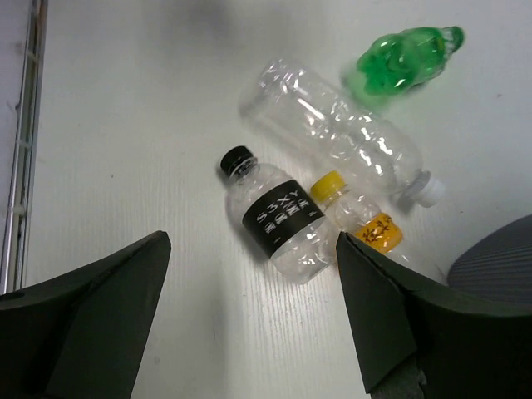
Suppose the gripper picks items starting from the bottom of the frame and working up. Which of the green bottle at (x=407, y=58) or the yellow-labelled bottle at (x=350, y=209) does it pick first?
the yellow-labelled bottle
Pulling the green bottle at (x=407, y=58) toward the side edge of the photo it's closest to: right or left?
right
